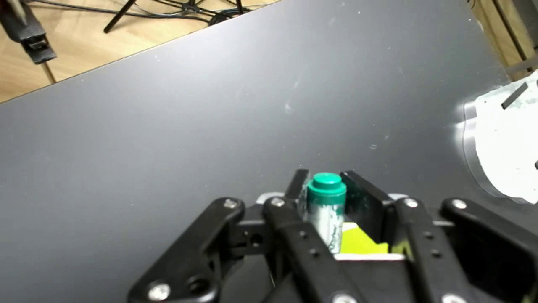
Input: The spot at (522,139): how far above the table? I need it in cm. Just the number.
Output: 1.9
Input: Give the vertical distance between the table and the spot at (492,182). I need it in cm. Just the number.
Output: 1.8
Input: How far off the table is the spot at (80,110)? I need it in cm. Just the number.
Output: 0.0
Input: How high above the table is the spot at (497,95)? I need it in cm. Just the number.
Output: 1.9
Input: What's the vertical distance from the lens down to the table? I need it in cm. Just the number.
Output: 30.6
